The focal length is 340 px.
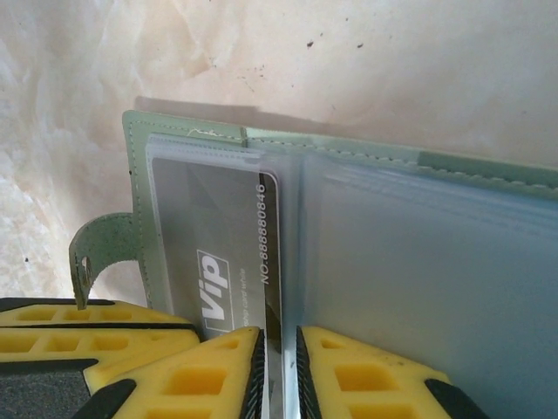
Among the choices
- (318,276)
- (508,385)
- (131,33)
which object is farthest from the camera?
(131,33)

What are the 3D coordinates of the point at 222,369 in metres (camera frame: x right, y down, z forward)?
(-0.012, 0.032, 0.070)

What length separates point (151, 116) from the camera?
0.12 m

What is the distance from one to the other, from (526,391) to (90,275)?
129 mm

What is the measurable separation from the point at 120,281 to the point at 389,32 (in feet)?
0.53

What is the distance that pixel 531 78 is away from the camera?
0.06m

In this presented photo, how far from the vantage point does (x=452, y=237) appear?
0.07 metres

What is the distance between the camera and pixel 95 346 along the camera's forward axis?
102 millimetres

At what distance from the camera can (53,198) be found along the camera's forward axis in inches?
7.91

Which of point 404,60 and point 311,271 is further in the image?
point 311,271

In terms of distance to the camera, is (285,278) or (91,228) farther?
(91,228)

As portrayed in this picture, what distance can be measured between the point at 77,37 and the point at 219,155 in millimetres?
97

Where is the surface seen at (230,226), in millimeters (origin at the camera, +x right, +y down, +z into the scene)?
(-14, 4, 99)

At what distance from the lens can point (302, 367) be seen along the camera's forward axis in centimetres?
7.4

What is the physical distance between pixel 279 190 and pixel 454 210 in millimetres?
40

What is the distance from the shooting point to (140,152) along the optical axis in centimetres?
11.9

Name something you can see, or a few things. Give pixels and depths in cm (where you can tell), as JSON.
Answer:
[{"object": "holder", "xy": [133, 167], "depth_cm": 12.4}, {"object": "empty clear sleeves", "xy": [436, 263]}]

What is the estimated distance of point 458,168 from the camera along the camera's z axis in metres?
0.06
